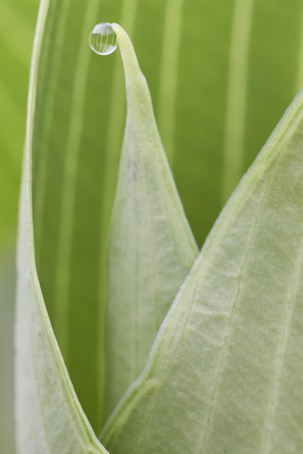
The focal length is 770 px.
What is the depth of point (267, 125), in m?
0.078
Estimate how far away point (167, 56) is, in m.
0.079
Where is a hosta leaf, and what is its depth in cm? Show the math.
Position in the image: (142, 239)
Opposite edges: (108, 415), (123, 30)
Size in pixels = √((123 - 108)² + (415 - 30)²) = 385 px
True size ≈ 3.7 cm
Distance = focal length × true size / size in pixels = 770 × 3.7 / 385 = 7.4 cm
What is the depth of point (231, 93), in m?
0.079
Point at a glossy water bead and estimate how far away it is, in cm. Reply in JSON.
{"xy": [103, 38], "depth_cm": 7.3}
